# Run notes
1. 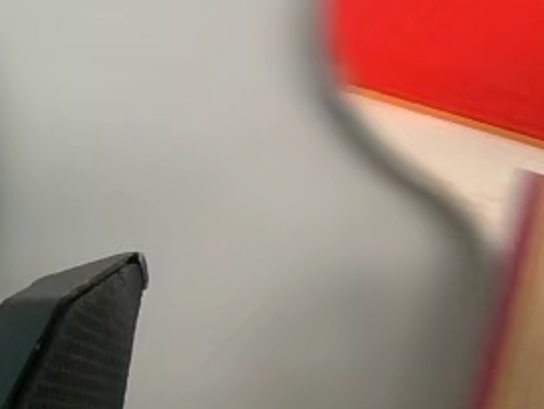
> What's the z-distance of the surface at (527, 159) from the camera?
19.8 cm
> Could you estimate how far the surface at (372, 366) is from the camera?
18.0 cm
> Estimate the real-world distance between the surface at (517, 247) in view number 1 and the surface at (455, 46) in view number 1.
6.9 cm
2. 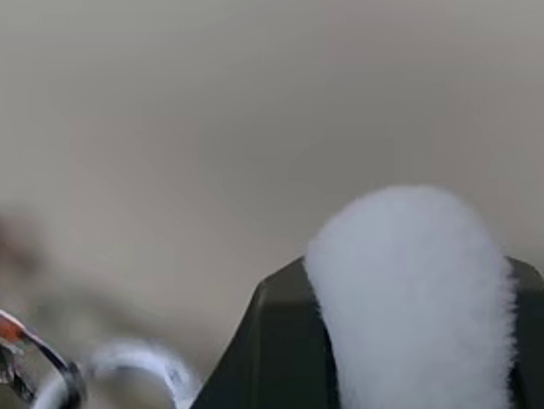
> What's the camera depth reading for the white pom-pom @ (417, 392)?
6.5 cm
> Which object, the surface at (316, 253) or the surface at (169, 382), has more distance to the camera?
the surface at (169, 382)
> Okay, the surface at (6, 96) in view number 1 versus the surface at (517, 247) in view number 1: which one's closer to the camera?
the surface at (517, 247) in view number 1
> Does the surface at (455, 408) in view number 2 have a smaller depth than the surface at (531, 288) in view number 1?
yep
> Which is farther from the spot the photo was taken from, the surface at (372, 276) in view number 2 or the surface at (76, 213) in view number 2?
the surface at (76, 213) in view number 2
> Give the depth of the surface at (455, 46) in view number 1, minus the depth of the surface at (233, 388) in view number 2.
14.6 cm
